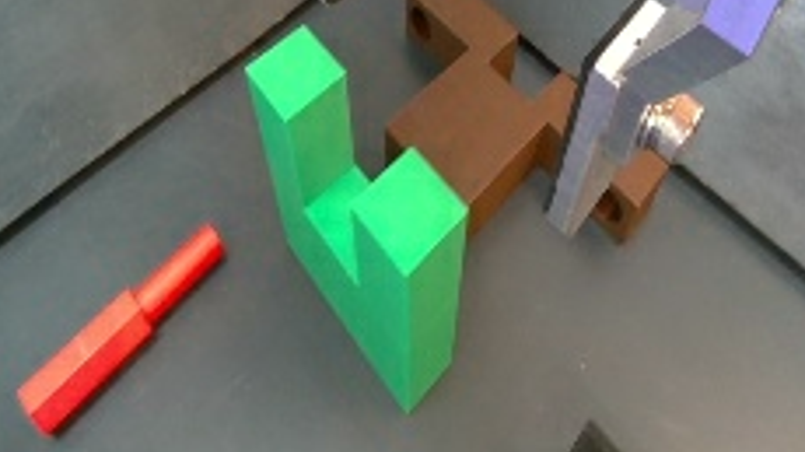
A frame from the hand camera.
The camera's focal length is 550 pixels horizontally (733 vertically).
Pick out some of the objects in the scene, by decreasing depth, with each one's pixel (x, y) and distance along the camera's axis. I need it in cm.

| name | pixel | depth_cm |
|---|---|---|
| red plastic peg | [82, 366] | 25.1 |
| green U-shaped block | [386, 254] | 18.7 |

